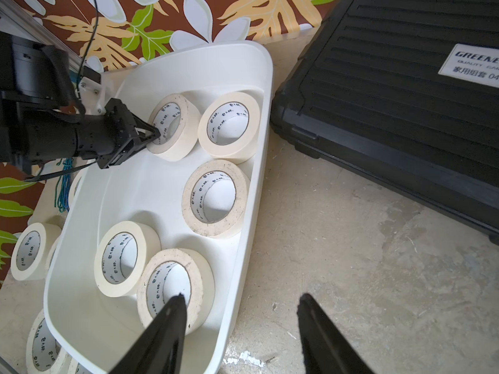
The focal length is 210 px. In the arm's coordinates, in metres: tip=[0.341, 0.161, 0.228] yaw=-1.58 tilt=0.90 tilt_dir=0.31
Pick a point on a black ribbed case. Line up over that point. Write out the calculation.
Black ribbed case: at (411, 97)
Going straight down, the gripper lands at: (299, 287)
Gap right in the picture ~ 0.146 m
Gap up in the picture ~ 0.184 m
Picture right, in the arm's axes = (cos(yaw), sin(yaw)) = (cos(-1.58), sin(-1.58)) = (-0.009, -1.000)
Picture up, in the arm's axes = (-sin(yaw), cos(yaw)) = (1.000, -0.009)
Move = gap right * picture right + gap up * picture up = 0.146 * (-0.009, -1.000) + 0.184 * (1.000, -0.009) = (0.183, -0.148) m
Target = tip + move = (0.341, 0.161) + (0.183, -0.148) = (0.524, 0.013) m
Length of the move = sqrt(0.183**2 + (-0.148)**2) = 0.235 m
Lined up before moving (within 0.02 m)? 0.235 >= 0.02, so no
